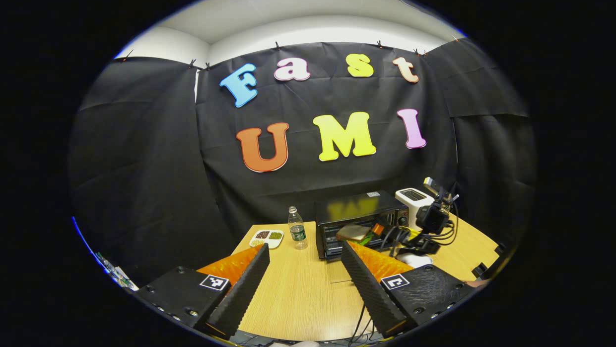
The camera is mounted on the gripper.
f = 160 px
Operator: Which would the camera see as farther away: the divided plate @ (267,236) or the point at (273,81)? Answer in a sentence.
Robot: Out of the divided plate @ (267,236) and the point at (273,81), the one further from the camera is the point at (273,81).
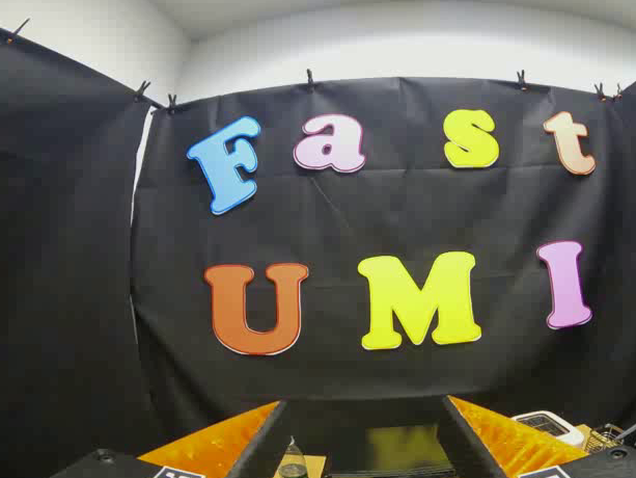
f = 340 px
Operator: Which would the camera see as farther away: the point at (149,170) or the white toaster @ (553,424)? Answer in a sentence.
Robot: Out of the point at (149,170) and the white toaster @ (553,424), the one further from the camera is the point at (149,170).
